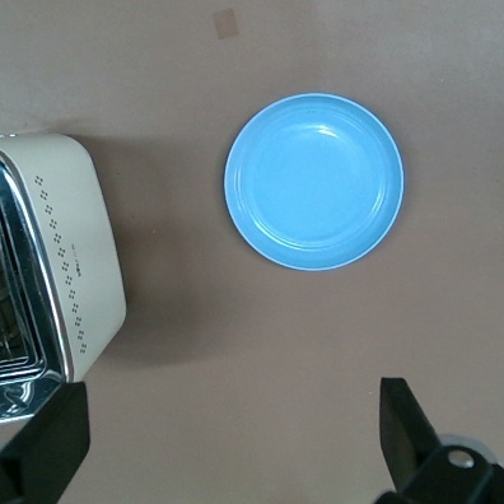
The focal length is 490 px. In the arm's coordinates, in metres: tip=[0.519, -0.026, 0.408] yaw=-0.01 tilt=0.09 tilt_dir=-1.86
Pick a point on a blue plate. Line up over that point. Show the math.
Blue plate: at (313, 169)
Where the gripper would land: (269, 194)
Error right in the image ≈ 0.051 m
Error up in the image ≈ 0.027 m
Image right, in the arm's axes = (cos(yaw), sin(yaw)) = (cos(-0.01), sin(-0.01)) = (1.000, -0.010)
Image up, in the arm's axes = (-sin(yaw), cos(yaw)) = (0.010, 1.000)
Move = error right × image right + error up × image up = 0.051 × (1.000, -0.010) + 0.027 × (0.010, 1.000) = (0.051, 0.026) m
Goal = tip + move = (0.519, -0.026) + (0.051, 0.026) = (0.570, 0.000) m
Distance to move = √(0.051² + 0.026²) = 0.057 m
Already lined up (within 0.02 m)? 0.057 ≥ 0.02, so no
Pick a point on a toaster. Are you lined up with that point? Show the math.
Toaster: at (12, 204)
Where the gripper would land: (269, 194)
Error right in the image ≈ -0.203 m
Error up in the image ≈ 0.023 m (as if seen from straight overhead; perspective puts the point's pixel below the landing spot)
Image right, in the arm's axes = (cos(yaw), sin(yaw)) = (cos(-0.01), sin(-0.01)) = (1.000, -0.010)
Image up, in the arm's axes = (-sin(yaw), cos(yaw)) = (0.010, 1.000)
Move = error right × image right + error up × image up = -0.203 × (1.000, -0.010) + 0.023 × (0.010, 1.000) = (-0.203, 0.025) m
Goal = tip + move = (0.519, -0.026) + (-0.203, 0.025) = (0.316, -0.001) m
Distance to move = √((-0.203)² + 0.025²) = 0.205 m
Lined up (within 0.02 m)? 0.205 ≥ 0.02, so no
